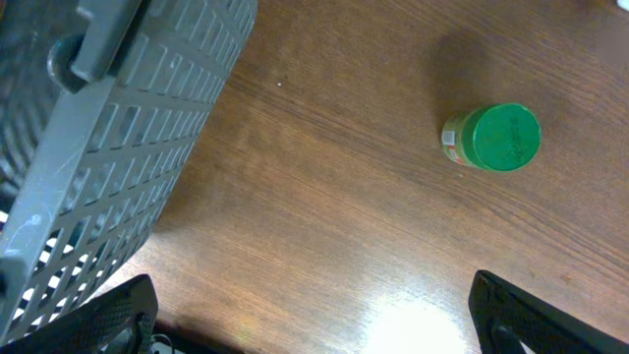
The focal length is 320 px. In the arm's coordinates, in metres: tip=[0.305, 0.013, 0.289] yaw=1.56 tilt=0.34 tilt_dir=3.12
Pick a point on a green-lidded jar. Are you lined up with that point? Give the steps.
Green-lidded jar: pixel (492, 137)
Where the gripper would land: (314, 178)
Gap right in the image ≈ 0.169 m
Gap up in the image ≈ 0.051 m
Image right, in the arm's axes = (cos(yaw), sin(yaw)) = (cos(1.56), sin(1.56)) = (0.011, 1.000)
Image up, in the arm's axes = (-sin(yaw), cos(yaw)) = (-1.000, 0.011)
Move = gap right * image right + gap up * image up = 0.169 * (0.011, 1.000) + 0.051 * (-1.000, 0.011) = (-0.049, 0.170) m
Target = tip + move = (0.305, 0.013) + (-0.049, 0.170) = (0.256, 0.183) m
Length of the move = sqrt((-0.049)^2 + 0.170^2) = 0.177 m
Lined up (within 0.02 m)? 0.177 >= 0.02, so no
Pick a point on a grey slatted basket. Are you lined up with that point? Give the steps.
Grey slatted basket: pixel (125, 126)
Where the gripper would land: (314, 178)
Gap right in the image ≈ -0.110 m
Gap up in the image ≈ 0.052 m
Image right, in the arm's axes = (cos(yaw), sin(yaw)) = (cos(1.56), sin(1.56)) = (0.011, 1.000)
Image up, in the arm's axes = (-sin(yaw), cos(yaw)) = (-1.000, 0.011)
Move = gap right * image right + gap up * image up = -0.110 * (0.011, 1.000) + 0.052 * (-1.000, 0.011) = (-0.053, -0.109) m
Target = tip + move = (0.305, 0.013) + (-0.053, -0.109) = (0.252, -0.096) m
Length of the move = sqrt((-0.053)^2 + (-0.109)^2) = 0.121 m
Lined up (within 0.02 m)? 0.121 >= 0.02, so no
